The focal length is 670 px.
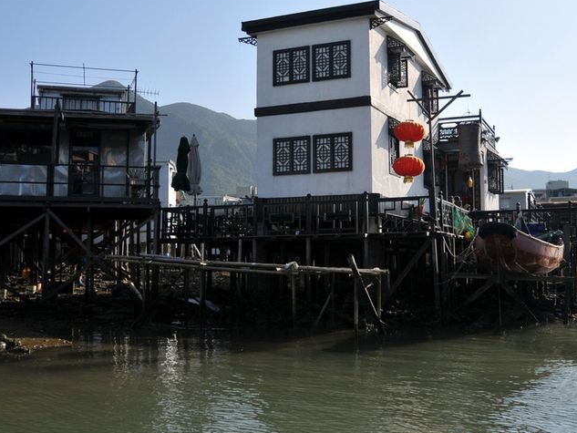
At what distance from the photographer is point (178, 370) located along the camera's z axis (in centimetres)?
1387

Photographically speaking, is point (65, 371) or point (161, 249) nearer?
point (65, 371)

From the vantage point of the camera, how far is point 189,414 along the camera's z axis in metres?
10.5

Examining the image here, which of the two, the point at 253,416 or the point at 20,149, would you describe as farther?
the point at 20,149

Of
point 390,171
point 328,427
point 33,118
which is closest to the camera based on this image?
point 328,427

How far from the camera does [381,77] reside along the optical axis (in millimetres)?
24287

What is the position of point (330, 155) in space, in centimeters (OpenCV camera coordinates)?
(149, -218, 2373)

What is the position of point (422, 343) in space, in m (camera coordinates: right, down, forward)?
(3.61, 3.40, 18.20)

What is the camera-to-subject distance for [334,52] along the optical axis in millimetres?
23890

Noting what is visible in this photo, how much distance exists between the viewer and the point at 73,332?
60.8 ft

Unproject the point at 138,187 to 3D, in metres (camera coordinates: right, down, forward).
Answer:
(-4.81, -0.94, 21.38)

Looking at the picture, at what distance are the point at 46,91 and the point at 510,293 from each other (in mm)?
25653

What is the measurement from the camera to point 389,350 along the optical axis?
1692 centimetres

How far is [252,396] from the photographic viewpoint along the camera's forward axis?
11.8 metres

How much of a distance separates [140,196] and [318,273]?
7.50 meters

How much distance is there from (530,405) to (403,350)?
5614 mm

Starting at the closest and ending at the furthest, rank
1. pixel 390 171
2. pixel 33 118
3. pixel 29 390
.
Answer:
pixel 29 390 → pixel 33 118 → pixel 390 171

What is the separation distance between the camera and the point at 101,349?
16166 millimetres

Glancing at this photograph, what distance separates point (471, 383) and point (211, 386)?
507cm

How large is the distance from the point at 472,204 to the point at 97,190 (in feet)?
58.6

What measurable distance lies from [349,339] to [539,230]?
11253 millimetres

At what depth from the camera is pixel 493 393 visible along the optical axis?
12.4 metres

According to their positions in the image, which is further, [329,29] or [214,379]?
[329,29]
